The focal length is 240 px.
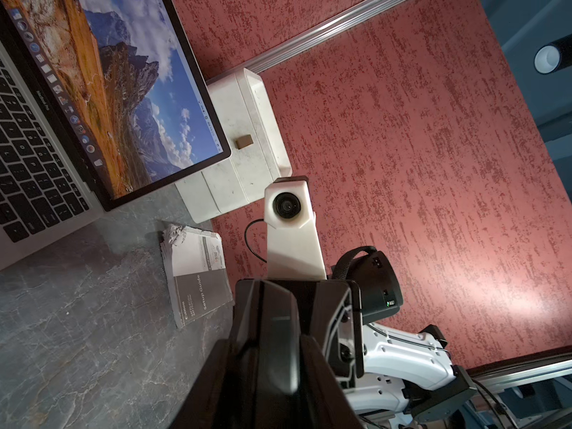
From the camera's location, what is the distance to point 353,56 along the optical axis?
0.760m

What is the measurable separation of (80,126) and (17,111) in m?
0.060

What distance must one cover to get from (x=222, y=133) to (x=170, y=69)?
0.350 feet

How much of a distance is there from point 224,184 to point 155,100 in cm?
26.5

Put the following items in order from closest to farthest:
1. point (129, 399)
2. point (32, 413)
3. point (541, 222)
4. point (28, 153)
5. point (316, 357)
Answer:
point (316, 357) < point (32, 413) < point (28, 153) < point (129, 399) < point (541, 222)

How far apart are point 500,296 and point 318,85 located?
29.92 inches

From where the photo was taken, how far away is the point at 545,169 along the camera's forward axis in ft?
2.287

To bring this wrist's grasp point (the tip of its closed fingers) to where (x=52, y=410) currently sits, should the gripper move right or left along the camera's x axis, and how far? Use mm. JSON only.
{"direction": "left", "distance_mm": 210}

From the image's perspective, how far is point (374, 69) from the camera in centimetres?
75.2

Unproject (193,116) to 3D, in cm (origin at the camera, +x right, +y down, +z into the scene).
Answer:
(-13.9, -13.8, 34.8)

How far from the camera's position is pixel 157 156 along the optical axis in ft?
1.113

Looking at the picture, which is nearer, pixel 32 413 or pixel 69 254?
pixel 32 413

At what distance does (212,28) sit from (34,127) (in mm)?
489

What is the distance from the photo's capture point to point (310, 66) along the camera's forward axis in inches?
30.38

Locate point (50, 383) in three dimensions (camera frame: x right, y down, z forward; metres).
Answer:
(-0.226, 0.152, 0.211)

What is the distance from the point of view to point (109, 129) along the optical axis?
0.312m

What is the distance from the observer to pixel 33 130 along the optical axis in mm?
258

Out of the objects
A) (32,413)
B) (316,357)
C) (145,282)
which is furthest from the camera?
(145,282)

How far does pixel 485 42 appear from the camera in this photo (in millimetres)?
718

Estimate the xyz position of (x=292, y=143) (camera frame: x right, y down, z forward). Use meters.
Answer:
(0.016, -0.210, 0.771)

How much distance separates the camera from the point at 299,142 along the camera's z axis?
0.769 meters

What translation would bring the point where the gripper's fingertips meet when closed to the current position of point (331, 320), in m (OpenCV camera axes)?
(0.034, 0.008, 0.047)

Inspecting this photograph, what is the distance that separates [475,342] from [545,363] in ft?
0.477

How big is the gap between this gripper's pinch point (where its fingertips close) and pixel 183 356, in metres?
0.403

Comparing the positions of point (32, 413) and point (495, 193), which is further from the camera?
point (495, 193)

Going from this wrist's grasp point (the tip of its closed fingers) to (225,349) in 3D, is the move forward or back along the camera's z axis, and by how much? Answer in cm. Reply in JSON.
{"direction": "back", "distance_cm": 1.8}

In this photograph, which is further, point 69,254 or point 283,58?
point 283,58
